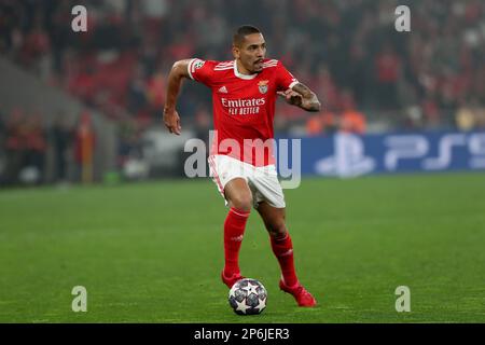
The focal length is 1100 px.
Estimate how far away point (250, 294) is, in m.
7.29
